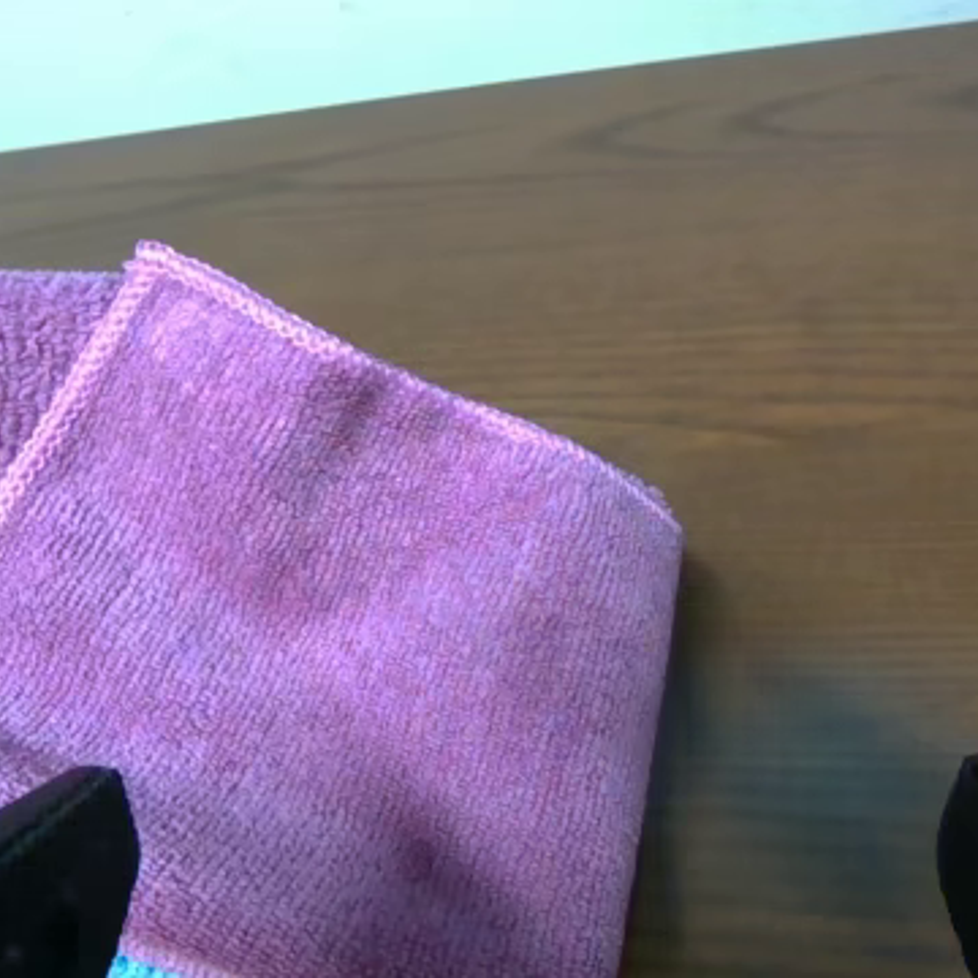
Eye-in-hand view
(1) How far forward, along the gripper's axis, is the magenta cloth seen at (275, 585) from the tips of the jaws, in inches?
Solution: About 3.0 inches.
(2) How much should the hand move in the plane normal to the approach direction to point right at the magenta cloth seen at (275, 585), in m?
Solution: Left 0.047 meters, then down 0.020 meters.
